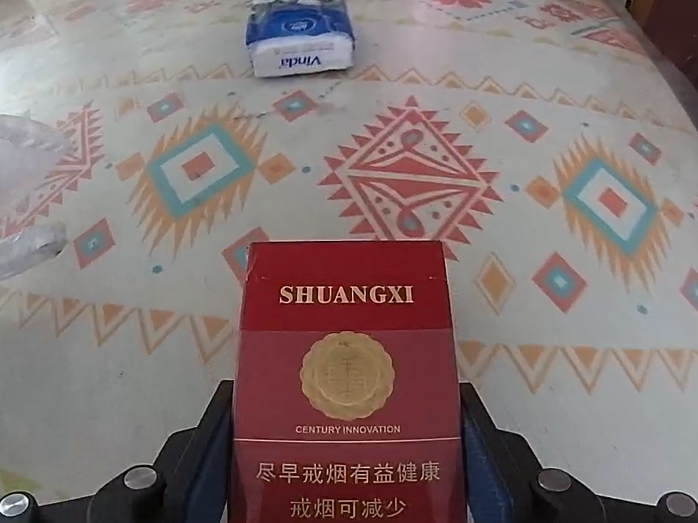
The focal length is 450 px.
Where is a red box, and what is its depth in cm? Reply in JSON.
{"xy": [345, 480], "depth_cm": 9.2}
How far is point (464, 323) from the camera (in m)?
0.145
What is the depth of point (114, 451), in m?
0.122
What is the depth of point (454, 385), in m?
0.102
